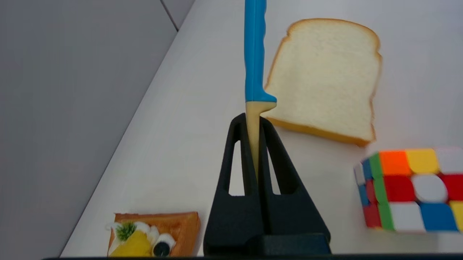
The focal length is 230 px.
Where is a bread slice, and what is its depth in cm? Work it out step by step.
Location: (325, 77)
Edges: (272, 64), (375, 88)
Span in the image = √((375 − 272)² + (88 − 64)²) = 106 px
True span ≈ 10.2 cm
Distance from the camera = focal length × true span ÷ span in the image = 230 × 10.2 ÷ 106 = 22.1 cm
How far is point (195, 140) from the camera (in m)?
0.272
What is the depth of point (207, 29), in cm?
32.5
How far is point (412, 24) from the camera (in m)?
0.265
